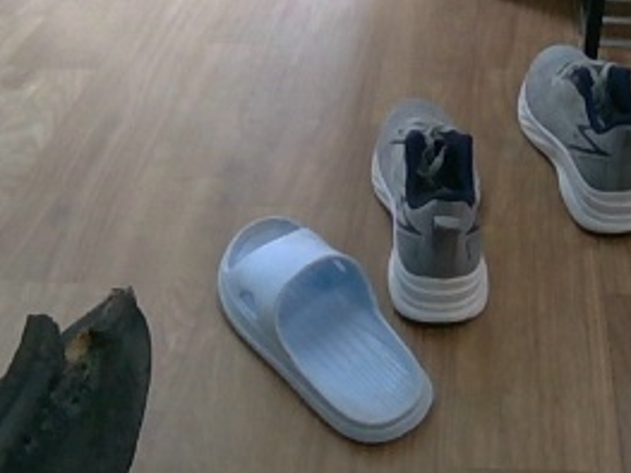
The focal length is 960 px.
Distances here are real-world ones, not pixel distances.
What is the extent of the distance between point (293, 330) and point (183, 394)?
0.098m

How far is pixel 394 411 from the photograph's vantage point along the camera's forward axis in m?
0.731

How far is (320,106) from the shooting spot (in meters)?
1.103

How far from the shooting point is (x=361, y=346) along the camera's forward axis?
781mm

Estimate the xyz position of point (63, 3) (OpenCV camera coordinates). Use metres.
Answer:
(-0.349, -0.327, 1.360)

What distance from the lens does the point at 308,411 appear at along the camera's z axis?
767 mm

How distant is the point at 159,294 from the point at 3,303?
0.436 ft

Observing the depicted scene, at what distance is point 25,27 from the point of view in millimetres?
1307

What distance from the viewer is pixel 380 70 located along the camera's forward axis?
1159 millimetres

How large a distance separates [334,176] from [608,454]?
40.9 cm

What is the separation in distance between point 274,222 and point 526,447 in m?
0.306

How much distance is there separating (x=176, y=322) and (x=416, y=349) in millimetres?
206

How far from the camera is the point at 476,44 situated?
1.192 metres

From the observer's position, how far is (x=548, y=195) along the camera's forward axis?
3.083 ft

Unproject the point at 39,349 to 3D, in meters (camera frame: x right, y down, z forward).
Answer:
(-0.024, 0.010, 0.090)

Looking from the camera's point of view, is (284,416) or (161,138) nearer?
(284,416)

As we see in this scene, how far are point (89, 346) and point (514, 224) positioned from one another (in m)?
0.843

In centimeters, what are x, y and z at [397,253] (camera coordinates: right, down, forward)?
(7.1, 1.4, 83.0)

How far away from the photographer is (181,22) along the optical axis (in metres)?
1.291
